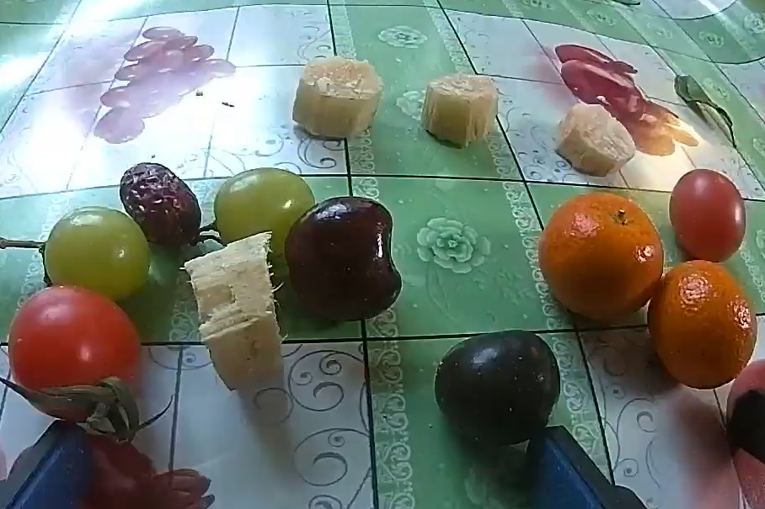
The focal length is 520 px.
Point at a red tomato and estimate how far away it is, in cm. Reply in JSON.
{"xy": [70, 336], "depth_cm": 10.1}
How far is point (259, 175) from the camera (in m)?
0.136
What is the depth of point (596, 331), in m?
0.132
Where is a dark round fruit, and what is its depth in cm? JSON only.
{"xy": [495, 385], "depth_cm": 10.3}
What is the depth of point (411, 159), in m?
0.169
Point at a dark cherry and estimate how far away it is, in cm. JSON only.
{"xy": [337, 252], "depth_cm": 11.9}
